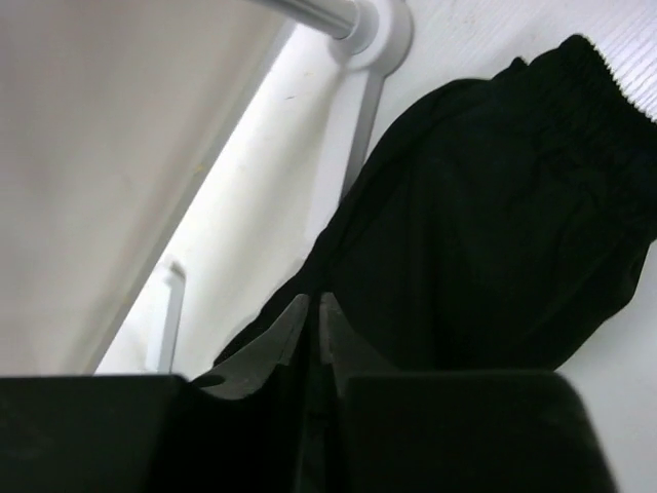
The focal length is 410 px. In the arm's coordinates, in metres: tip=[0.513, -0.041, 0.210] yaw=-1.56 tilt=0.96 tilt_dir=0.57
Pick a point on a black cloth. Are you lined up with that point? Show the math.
Black cloth: pixel (491, 231)
Spot straight below the gripper: (460, 256)
Offset right in the image ≈ 0.018 m
Offset up in the image ≈ 0.018 m
Image right, in the arm's axes = (cos(yaw), sin(yaw)) = (cos(-1.56), sin(-1.56)) = (0.011, -1.000)
Image up, in the arm's axes = (-sin(yaw), cos(yaw)) = (1.000, 0.011)
Move = offset right · image right + offset up · image up = 0.018 · (0.011, -1.000) + 0.018 · (1.000, 0.011) = (0.018, -0.018) m
New position = tip + move = (0.513, -0.041) + (0.018, -0.018) = (0.531, -0.059) m
Length of the move = √(0.018² + (-0.018)²) = 0.025 m
Lined up (within 0.02 m)? 0.025 ≥ 0.02, so no
